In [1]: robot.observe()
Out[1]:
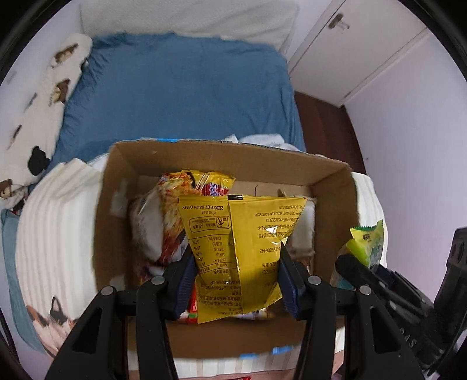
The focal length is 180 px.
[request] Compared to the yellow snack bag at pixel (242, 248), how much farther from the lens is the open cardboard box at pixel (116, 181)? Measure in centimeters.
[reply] 9.4 centimeters
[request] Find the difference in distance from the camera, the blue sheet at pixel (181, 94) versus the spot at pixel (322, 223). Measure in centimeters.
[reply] 41.0 centimeters
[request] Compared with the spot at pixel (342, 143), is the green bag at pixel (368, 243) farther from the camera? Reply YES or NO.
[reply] NO
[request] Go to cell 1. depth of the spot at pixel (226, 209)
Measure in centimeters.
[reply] 10.8 centimeters
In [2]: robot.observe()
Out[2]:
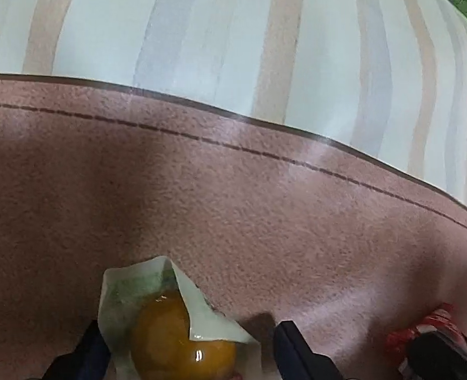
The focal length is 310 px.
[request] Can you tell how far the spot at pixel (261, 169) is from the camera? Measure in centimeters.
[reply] 11.5 centimeters
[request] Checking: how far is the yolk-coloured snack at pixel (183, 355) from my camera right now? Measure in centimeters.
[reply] 8.3 centimeters
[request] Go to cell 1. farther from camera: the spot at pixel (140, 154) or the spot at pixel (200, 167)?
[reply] The spot at pixel (200, 167)
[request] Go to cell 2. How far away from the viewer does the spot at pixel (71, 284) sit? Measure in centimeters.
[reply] 9.4 centimeters
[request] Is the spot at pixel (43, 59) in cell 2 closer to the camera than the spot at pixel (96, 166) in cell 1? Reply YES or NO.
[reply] YES
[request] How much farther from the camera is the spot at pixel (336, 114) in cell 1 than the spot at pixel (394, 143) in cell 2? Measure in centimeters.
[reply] 151.6 centimeters
